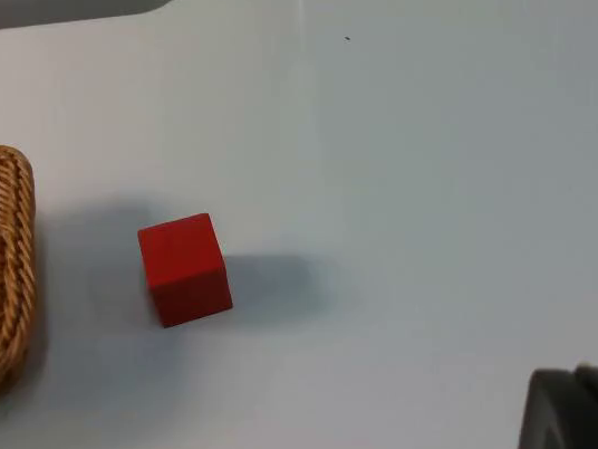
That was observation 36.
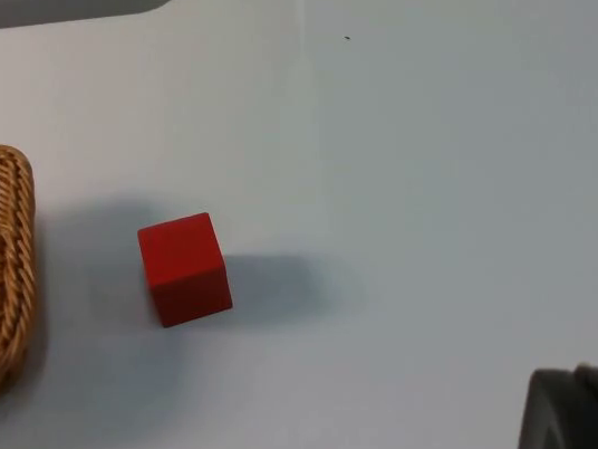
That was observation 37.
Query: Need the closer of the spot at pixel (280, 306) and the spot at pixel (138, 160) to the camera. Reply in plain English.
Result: The spot at pixel (280, 306) is in front.
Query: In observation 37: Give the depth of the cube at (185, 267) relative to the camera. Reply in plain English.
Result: About 0.434 m from the camera.
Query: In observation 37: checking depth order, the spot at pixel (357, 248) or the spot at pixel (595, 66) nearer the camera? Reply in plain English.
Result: Pretty sure it's the spot at pixel (357, 248).
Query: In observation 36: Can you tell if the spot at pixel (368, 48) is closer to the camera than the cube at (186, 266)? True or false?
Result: false
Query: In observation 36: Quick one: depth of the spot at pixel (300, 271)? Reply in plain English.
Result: It's about 0.490 m away.
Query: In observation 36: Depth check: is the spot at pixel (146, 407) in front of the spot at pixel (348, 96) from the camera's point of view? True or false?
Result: true
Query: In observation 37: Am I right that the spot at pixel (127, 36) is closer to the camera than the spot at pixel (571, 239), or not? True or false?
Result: false
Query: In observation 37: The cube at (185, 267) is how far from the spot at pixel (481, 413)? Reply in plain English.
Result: It comes to 0.204 m.
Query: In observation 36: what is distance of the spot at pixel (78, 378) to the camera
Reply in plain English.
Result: Roughly 0.443 m.
